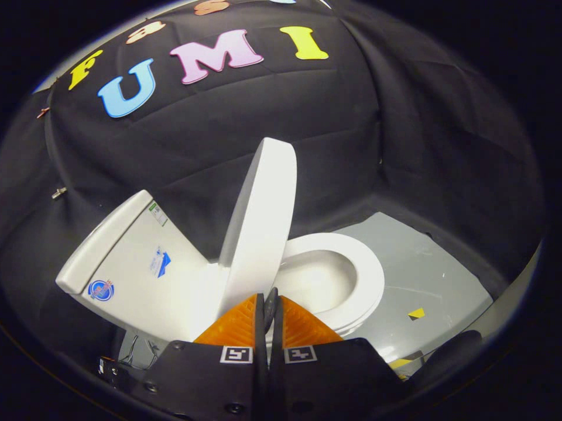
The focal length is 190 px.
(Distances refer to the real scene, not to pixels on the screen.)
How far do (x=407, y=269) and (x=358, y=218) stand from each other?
1.493ft

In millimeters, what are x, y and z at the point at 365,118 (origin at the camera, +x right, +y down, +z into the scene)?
(435, -540, 804)

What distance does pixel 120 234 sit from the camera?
274 millimetres

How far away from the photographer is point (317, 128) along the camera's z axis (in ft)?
2.614

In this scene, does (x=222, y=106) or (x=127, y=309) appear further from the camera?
(x=222, y=106)

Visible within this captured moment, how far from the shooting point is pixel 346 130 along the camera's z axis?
0.827m

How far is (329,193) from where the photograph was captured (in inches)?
40.59

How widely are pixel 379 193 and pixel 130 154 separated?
1377 millimetres

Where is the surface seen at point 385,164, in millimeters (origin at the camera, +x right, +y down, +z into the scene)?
(601, -306, 959)

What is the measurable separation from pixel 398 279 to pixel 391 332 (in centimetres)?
28.3

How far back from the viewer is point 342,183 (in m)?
1.010

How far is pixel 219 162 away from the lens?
2.592 feet

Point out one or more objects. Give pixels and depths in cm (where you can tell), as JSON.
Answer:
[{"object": "grey floor", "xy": [434, 275]}, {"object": "boxy white cistern", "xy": [136, 263], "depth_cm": 28.9}, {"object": "round white seat ring", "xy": [367, 275]}]

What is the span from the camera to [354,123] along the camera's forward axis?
812mm

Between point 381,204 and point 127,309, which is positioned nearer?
point 127,309

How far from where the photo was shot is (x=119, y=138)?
1.880 ft

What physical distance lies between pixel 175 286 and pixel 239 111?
744 millimetres

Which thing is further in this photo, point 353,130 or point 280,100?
point 353,130
